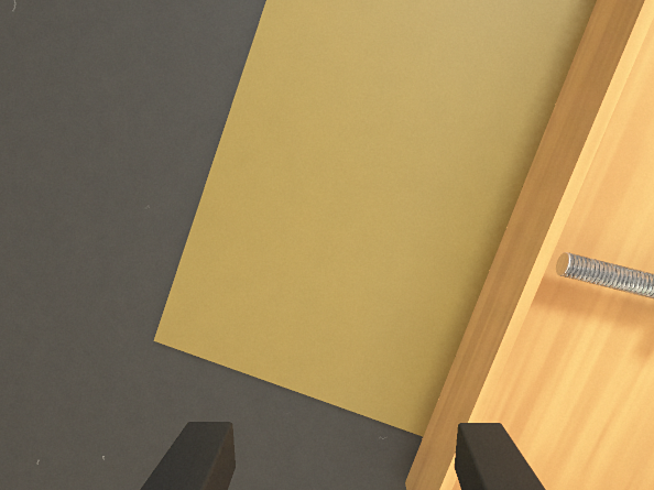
For the tray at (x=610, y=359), what's the left/right correction for the gripper? In meters, please. No need to be exact. Right by 0.09 meters.
For the point at (x=32, y=112), what's the left/right correction for the gripper? In meters, please. No need to be exact. Left by 0.10 meters.
For the point at (x=470, y=371), what's the left/right correction for the gripper? In meters, please. No need to be exact. Right by 0.04 meters.
How much reach is still needed along the approach axis to get level with the tray? In meters, please. No need to be exact. 0.07 meters.
